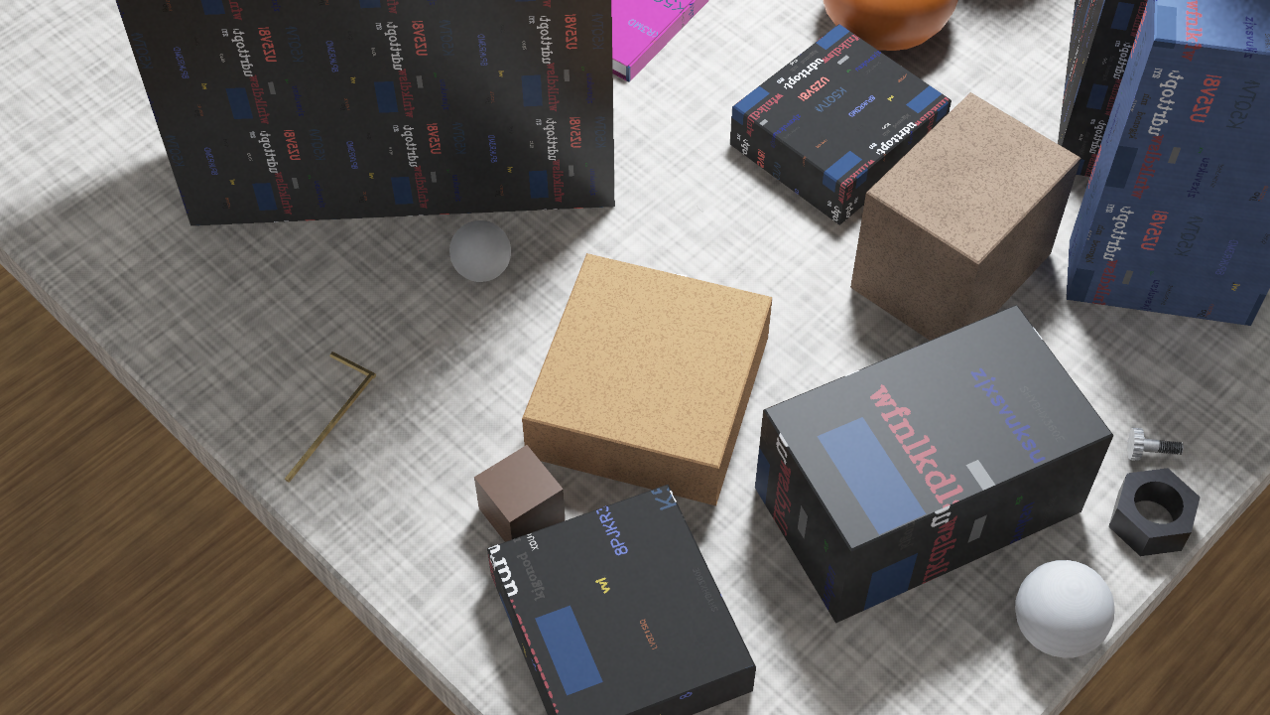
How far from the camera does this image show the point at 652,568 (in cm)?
73.4

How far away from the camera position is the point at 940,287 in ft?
2.609

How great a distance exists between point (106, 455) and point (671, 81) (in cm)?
84.1

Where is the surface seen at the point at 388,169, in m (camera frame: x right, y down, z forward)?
(-0.117, -0.089, 0.841)

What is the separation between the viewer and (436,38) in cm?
77.1

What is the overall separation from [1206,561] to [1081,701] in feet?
0.583

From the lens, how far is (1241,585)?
4.907 ft

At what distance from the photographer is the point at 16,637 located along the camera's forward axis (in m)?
1.470

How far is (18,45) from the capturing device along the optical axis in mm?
937

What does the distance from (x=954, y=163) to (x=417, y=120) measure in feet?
0.804

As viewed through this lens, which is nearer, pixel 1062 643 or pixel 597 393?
pixel 1062 643

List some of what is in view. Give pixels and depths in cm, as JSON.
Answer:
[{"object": "box", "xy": [835, 121], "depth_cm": 86.7}]

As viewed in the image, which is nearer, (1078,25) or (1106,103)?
(1106,103)

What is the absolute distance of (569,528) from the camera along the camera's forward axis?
0.745 meters

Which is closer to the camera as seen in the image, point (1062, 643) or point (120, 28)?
point (1062, 643)

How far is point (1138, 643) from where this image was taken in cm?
146.6

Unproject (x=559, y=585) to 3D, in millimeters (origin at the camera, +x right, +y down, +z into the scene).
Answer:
(-31, 94, 730)

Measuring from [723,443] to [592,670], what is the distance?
4.54 inches
